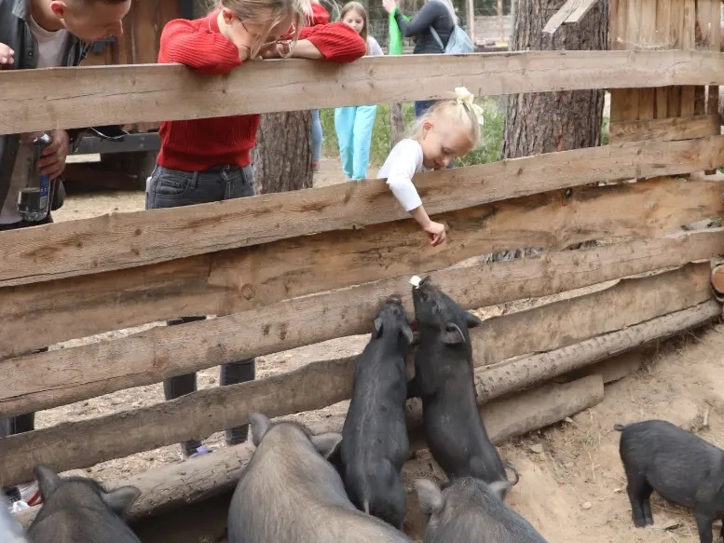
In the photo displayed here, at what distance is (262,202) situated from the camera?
4290 millimetres

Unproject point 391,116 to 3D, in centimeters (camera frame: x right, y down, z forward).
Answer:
(29, -151, 1173)

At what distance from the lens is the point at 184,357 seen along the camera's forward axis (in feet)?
13.8

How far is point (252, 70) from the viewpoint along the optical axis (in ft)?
13.5

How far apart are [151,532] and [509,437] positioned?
187cm

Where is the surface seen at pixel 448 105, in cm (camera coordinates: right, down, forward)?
(34, -65, 471)

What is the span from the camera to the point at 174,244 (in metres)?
4.09

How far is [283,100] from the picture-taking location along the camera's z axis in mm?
4234

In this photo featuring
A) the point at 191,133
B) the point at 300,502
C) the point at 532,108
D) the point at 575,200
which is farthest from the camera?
the point at 532,108

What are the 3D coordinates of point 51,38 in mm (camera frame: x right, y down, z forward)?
(-982, -736, 3864)

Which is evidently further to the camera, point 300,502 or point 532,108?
point 532,108

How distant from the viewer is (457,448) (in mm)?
4701

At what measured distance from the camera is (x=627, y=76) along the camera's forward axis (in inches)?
220

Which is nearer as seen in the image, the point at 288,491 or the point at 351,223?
the point at 288,491

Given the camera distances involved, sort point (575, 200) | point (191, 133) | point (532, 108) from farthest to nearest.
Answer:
point (532, 108), point (575, 200), point (191, 133)

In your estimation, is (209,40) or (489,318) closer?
(209,40)

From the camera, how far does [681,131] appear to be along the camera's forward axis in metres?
6.11

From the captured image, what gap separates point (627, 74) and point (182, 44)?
2.49 metres

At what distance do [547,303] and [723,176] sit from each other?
1371 millimetres

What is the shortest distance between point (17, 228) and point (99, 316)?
1.26 ft

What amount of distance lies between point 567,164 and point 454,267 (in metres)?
0.78

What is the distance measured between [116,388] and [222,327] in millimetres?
455

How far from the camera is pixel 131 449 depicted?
417 cm
